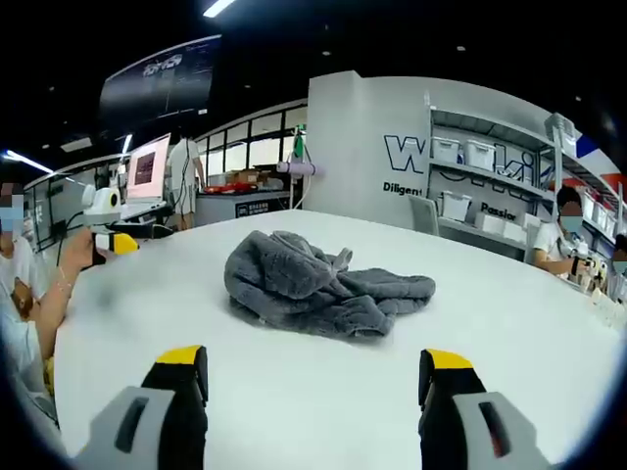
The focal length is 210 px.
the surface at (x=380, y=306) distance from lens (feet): 1
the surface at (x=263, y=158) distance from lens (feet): 12
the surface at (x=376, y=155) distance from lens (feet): 8
